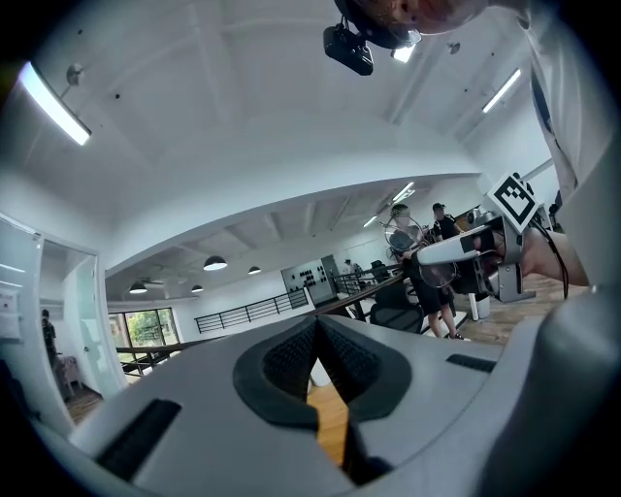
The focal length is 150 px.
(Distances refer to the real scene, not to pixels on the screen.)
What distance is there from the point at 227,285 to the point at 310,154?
7.236 metres

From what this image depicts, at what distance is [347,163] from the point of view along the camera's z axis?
1716 millimetres

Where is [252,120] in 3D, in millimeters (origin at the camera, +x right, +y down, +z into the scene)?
(-893, -1908, 1712)

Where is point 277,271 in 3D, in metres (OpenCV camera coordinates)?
(-1.737, 1.227, 7.306)

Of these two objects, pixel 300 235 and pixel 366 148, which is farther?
pixel 300 235

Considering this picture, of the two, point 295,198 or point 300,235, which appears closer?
point 295,198

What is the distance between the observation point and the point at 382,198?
5678mm

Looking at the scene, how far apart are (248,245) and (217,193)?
5.014 meters

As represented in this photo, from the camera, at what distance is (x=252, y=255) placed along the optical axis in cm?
706.5

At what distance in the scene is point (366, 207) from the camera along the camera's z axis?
6228 millimetres

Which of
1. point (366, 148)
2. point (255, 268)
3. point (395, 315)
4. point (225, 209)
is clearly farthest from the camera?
point (255, 268)

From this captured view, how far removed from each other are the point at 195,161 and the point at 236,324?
23.684 feet

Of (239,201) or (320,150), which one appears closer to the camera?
(239,201)

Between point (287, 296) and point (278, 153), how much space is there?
660.2cm

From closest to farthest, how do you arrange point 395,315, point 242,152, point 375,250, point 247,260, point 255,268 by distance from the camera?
1. point 395,315
2. point 242,152
3. point 255,268
4. point 247,260
5. point 375,250

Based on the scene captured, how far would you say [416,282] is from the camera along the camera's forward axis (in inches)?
52.36

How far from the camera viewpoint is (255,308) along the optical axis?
261.68 inches

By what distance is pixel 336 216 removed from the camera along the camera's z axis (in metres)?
6.406

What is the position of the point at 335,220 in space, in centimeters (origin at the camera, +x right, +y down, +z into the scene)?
(107.7, -123.4, 670.6)

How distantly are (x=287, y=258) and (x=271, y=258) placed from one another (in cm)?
83.4

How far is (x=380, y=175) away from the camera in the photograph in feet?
5.716

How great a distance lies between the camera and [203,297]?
6294 millimetres

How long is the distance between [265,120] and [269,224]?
3828 millimetres
